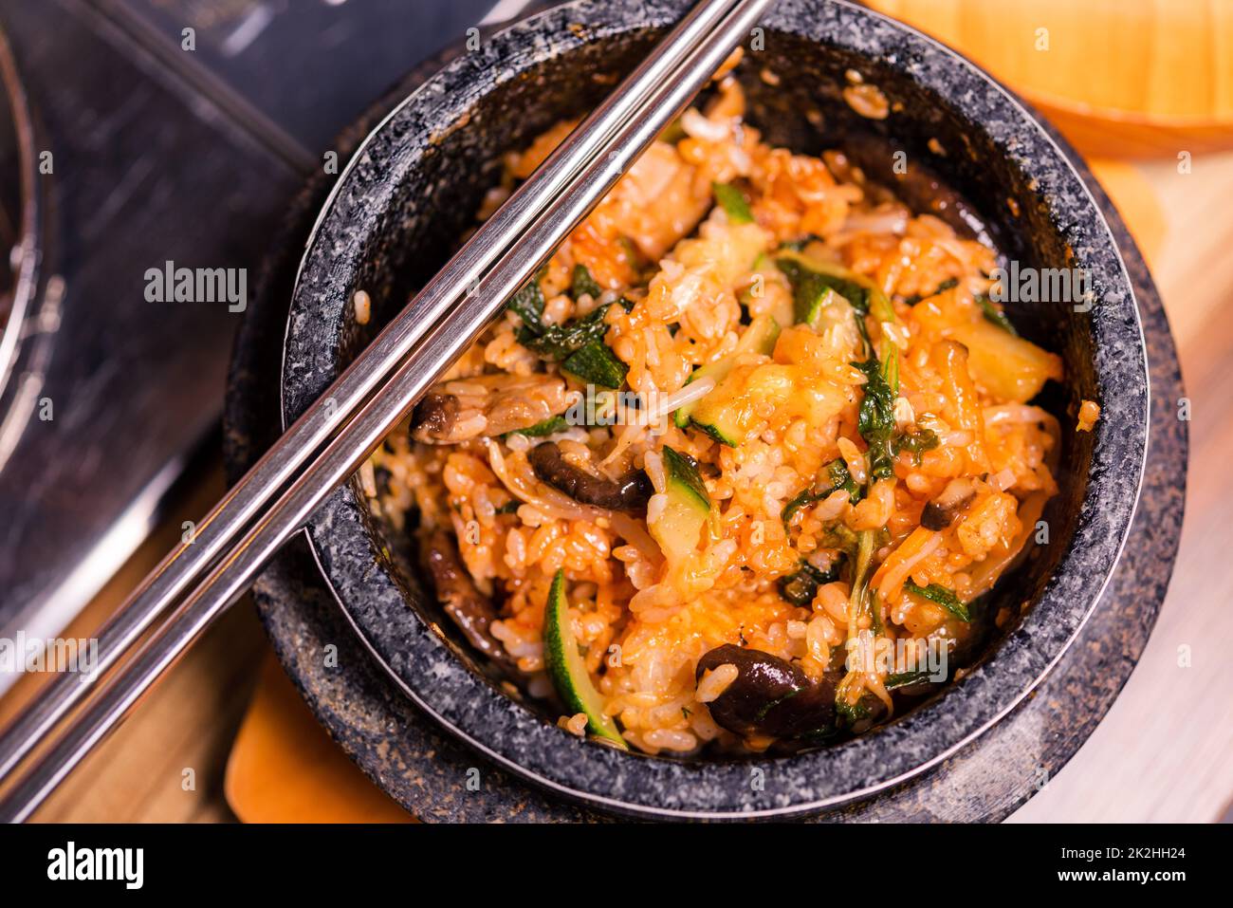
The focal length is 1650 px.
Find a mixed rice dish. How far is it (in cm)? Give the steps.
Pixel: (731, 453)
Edge pixels: (460, 625), (993, 266)
Apparent span = sqrt((993 - 460)**2 + (625 - 266)**2) = 643 px
Physical span ~ 12.3 cm
Depth = focal length * physical span / apparent span = 1650 * 12.3 / 643 = 31.6 cm
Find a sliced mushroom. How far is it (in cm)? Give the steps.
Pixel: (486, 407)
Edge pixels: (412, 421), (565, 391)
Apparent span = sqrt((565 - 412)**2 + (421 - 391)**2) = 156 px
Physical span ~ 3.0 cm
Depth = focal length * physical span / apparent span = 1650 * 3.0 / 156 = 31.7 cm
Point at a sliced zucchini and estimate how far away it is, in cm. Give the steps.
Pixel: (572, 666)
Edge pixels: (553, 578), (621, 749)
Apparent span = sqrt((621 - 553)**2 + (749 - 578)**2) = 184 px
Physical span ~ 3.5 cm
Depth = focal length * physical span / apparent span = 1650 * 3.5 / 184 = 31.4 cm
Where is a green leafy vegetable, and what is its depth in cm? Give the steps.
Pixel: (876, 418)
Edge pixels: (872, 357), (882, 477)
Apparent span = sqrt((882 - 872)**2 + (477 - 357)**2) = 120 px
Physical span ~ 2.3 cm
Depth = focal length * physical span / apparent span = 1650 * 2.3 / 120 = 31.6 cm
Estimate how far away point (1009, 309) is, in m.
0.338
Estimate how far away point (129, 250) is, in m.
0.420
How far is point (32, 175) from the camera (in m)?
0.413
